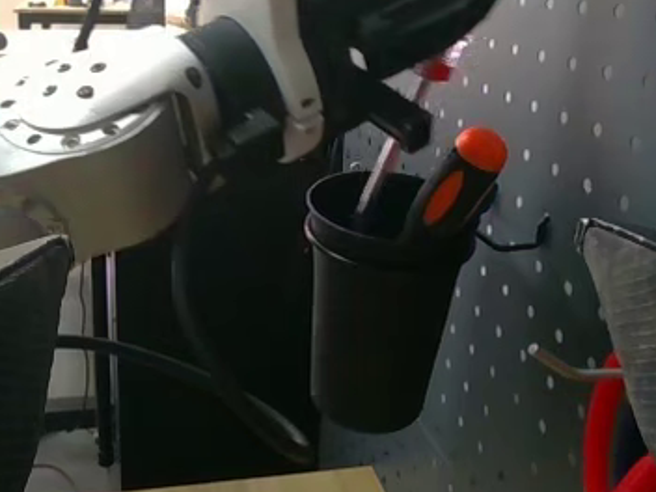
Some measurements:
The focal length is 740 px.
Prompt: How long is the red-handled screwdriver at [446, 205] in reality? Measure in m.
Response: 0.056

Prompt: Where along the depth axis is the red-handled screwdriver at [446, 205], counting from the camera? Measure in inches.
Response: 12.6

